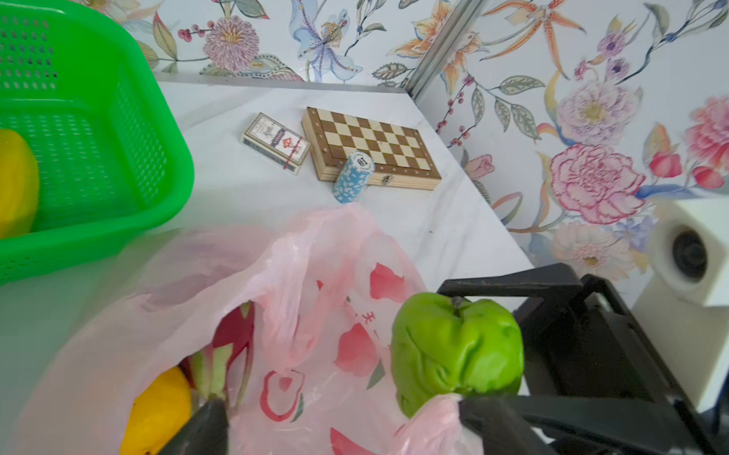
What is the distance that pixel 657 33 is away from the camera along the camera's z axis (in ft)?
1.800

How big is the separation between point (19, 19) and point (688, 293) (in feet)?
1.746

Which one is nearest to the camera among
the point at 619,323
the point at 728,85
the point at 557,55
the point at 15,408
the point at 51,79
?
the point at 619,323

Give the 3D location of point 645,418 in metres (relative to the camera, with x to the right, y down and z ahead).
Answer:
(0.117, 0.074, 0.145)

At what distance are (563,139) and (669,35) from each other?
19.7 cm

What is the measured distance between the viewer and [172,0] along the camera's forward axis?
449 mm

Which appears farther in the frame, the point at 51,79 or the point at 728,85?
the point at 728,85

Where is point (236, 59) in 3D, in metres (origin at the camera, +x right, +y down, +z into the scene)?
(-0.215, -0.263, 0.565)

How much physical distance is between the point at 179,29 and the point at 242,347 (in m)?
0.437

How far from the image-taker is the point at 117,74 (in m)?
0.354

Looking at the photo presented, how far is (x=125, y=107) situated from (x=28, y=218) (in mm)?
137

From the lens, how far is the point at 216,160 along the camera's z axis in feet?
1.457

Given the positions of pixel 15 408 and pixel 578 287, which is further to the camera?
pixel 15 408

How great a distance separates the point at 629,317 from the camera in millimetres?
192

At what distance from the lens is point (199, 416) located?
83 mm

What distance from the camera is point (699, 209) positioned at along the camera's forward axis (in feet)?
0.455

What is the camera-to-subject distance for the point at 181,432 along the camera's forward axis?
0.078 metres

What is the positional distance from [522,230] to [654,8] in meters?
0.404

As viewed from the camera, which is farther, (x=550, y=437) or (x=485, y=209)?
(x=485, y=209)

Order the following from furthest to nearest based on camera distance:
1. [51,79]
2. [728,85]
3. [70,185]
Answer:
[728,85]
[51,79]
[70,185]

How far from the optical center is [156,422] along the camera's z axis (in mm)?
228

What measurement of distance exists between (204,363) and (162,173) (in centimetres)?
16.8

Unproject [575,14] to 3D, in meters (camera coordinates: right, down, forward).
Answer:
(0.376, -0.355, 0.619)
